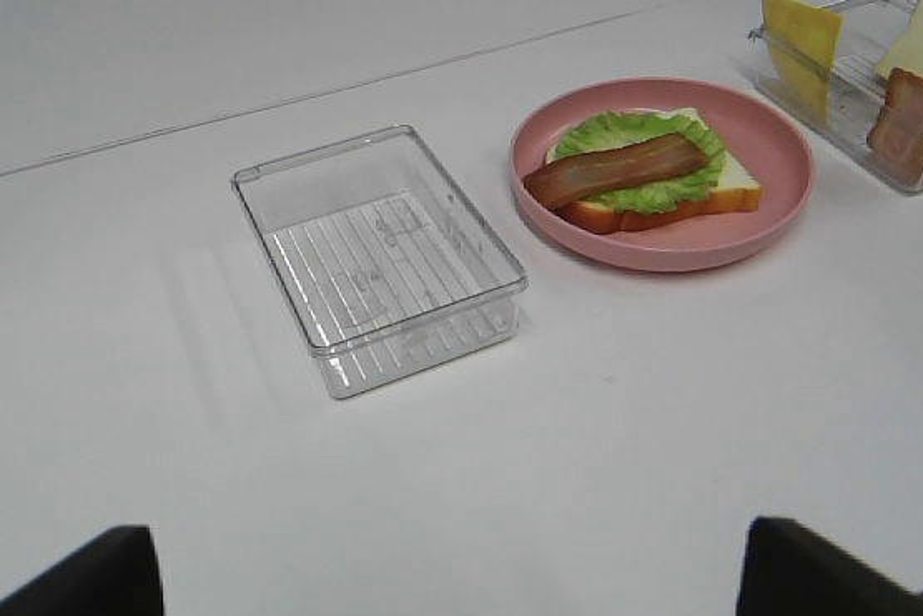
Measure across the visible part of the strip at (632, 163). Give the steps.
Real span ≈ 12.1 cm
Edge pixels: (529, 191), (698, 146)
Span in pixels = √((698 - 529)² + (191 - 146)²) = 175 px
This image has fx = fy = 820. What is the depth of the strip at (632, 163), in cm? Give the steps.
Depth = focal length × real span / span in pixels = 820 × 12.1 / 175 = 56.7 cm
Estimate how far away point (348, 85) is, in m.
0.727
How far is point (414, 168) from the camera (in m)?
0.590
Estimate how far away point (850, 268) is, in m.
0.535
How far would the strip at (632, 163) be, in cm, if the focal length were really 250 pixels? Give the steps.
Depth = focal length × real span / span in pixels = 250 × 12.1 / 175 = 17.3 cm
